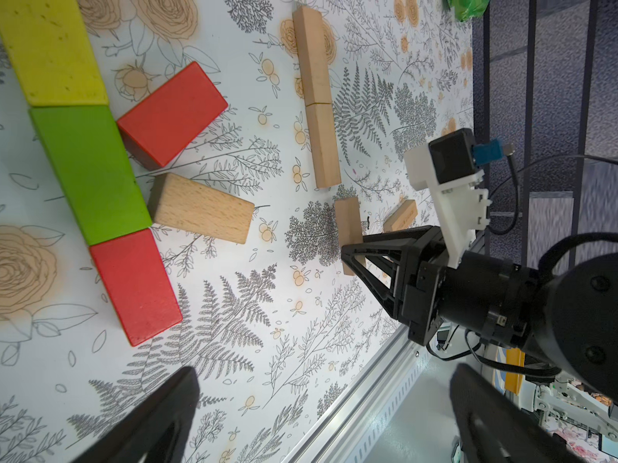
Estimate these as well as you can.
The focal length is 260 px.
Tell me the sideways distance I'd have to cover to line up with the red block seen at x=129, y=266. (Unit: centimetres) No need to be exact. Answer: Left: 10 centimetres.
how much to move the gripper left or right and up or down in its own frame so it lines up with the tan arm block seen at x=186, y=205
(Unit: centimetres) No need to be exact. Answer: Left: 8 centimetres, up: 3 centimetres.
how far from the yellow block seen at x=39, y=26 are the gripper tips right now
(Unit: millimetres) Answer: Approx. 180 millimetres.
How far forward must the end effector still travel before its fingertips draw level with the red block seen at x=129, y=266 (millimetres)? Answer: Approx. 55 millimetres.
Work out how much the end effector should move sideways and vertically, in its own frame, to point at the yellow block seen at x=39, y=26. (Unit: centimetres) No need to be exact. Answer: Left: 12 centimetres, up: 11 centimetres.
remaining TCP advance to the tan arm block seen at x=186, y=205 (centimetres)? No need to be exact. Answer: Approx. 9 centimetres.
